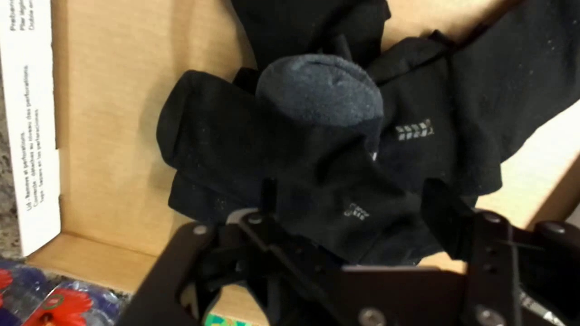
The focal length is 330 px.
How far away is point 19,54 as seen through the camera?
0.205 meters

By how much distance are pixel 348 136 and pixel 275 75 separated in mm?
53

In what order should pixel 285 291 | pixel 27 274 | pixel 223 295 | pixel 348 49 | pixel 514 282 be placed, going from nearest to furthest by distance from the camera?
pixel 514 282, pixel 285 291, pixel 348 49, pixel 223 295, pixel 27 274

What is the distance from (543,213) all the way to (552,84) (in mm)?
109

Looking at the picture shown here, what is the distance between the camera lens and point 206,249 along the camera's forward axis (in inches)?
4.09

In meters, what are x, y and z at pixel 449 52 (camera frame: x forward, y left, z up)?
(0.193, -0.091, 0.065)

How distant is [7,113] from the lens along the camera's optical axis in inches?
8.34

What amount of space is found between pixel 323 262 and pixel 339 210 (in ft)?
0.389

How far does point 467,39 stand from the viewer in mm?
200

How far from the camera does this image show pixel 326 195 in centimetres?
20.3

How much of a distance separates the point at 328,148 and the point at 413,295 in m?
0.113

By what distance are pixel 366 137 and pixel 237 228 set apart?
9.7 cm

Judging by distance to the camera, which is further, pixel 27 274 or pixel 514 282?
pixel 27 274

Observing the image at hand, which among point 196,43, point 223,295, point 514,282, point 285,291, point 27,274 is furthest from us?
point 27,274

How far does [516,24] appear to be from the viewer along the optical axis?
0.188 meters

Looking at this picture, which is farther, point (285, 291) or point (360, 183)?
point (360, 183)

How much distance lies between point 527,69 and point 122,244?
331 millimetres

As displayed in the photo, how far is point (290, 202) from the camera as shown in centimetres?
21.0

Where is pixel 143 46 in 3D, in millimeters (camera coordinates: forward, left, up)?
(223, 100, 79)

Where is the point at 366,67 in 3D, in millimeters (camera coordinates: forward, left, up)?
(198, -44, 58)

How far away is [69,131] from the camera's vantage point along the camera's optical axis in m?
0.254

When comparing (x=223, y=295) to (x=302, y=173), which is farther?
(x=223, y=295)

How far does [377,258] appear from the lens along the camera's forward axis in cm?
22.7
